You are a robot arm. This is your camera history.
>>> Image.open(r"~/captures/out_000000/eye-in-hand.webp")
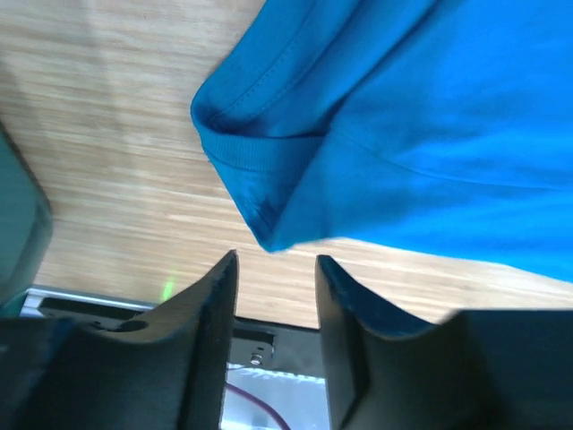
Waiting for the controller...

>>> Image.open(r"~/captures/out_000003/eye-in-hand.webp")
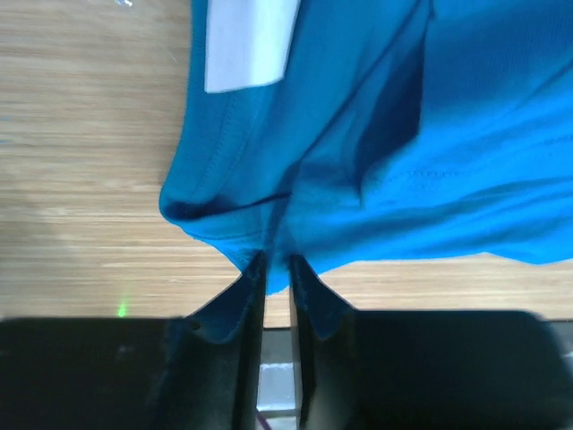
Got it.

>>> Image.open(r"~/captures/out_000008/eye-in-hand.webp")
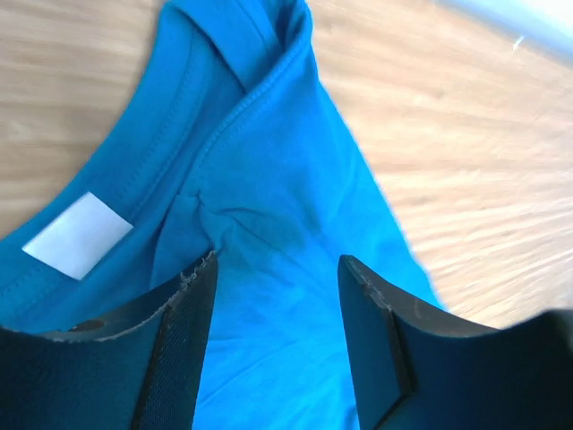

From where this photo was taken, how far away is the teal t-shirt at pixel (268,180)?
15.5 cm
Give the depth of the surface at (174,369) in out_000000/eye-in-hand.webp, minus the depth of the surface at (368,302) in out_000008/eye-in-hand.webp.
-4.1 cm
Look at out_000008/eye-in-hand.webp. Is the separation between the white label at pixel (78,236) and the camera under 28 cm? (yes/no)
yes
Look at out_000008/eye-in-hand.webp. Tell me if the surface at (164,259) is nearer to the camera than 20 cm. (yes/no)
yes
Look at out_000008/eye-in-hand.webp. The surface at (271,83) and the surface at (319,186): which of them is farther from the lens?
the surface at (319,186)
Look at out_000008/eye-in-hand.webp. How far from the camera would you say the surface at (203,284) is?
12.3 cm
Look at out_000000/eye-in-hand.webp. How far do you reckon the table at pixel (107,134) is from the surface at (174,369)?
12.3 cm
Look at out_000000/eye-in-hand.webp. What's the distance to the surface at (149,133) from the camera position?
14.4 cm
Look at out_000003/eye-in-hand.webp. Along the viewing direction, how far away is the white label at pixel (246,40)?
8.2 cm
